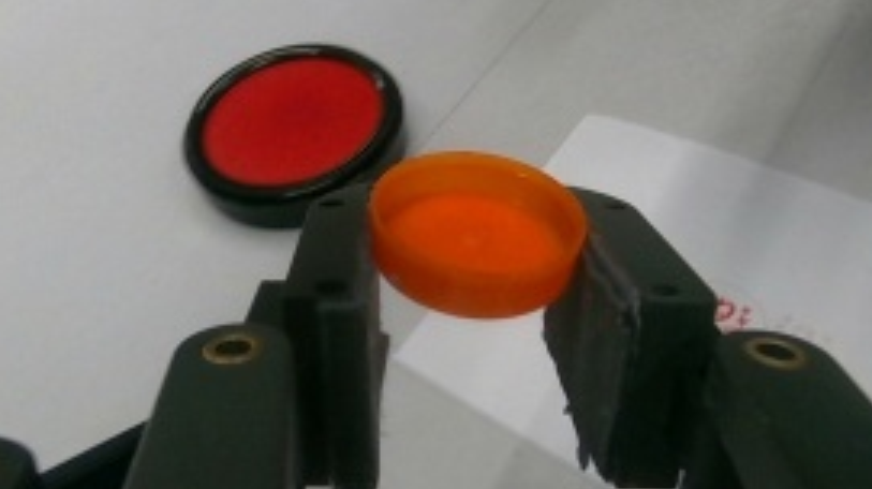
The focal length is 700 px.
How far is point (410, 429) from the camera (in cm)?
16.8
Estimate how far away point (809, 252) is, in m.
0.18
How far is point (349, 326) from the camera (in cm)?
6.8
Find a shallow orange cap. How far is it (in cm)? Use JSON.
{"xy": [477, 223], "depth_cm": 8.3}
